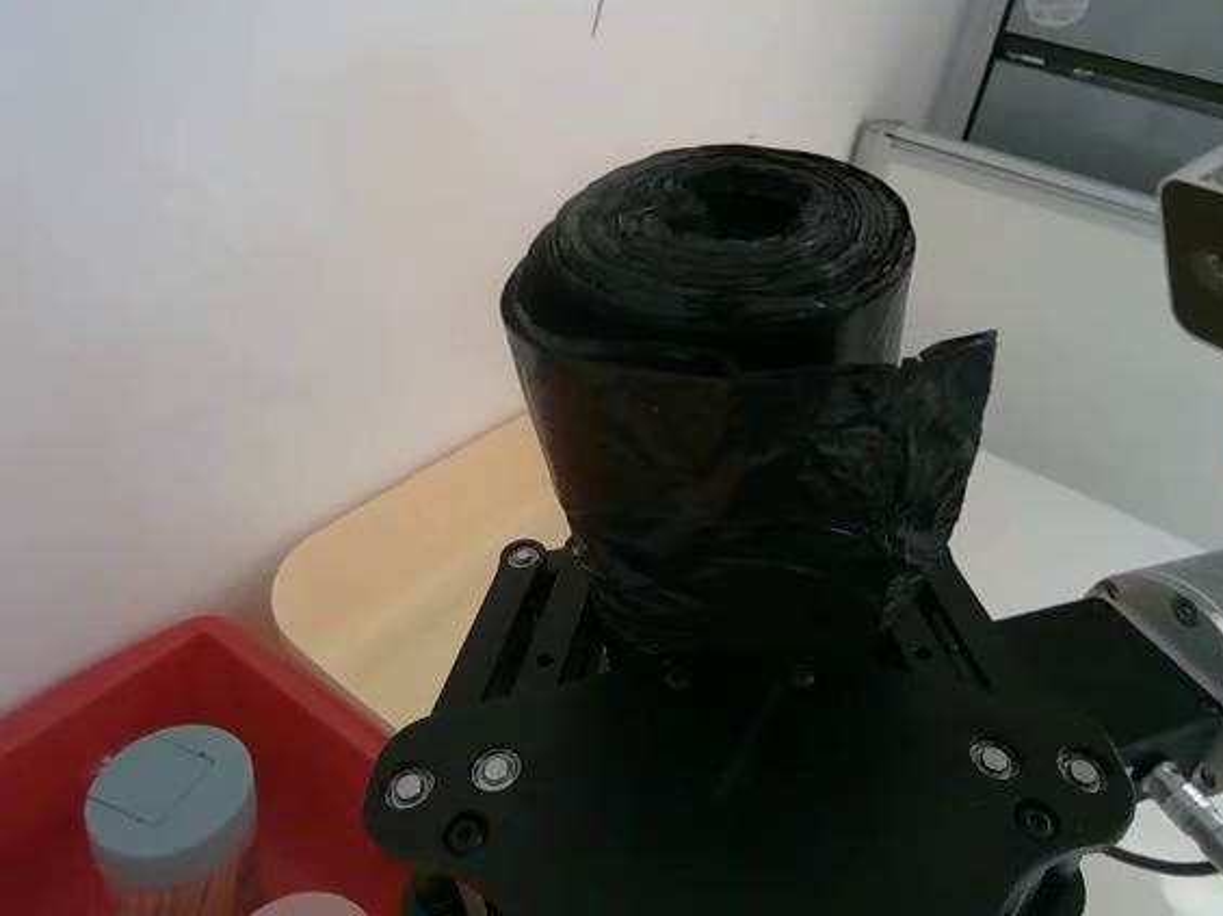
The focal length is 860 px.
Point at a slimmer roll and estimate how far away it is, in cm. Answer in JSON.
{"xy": [763, 473], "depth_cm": 9.8}
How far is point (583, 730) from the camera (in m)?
0.12
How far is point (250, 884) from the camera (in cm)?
32.1
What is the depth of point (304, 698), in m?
0.34
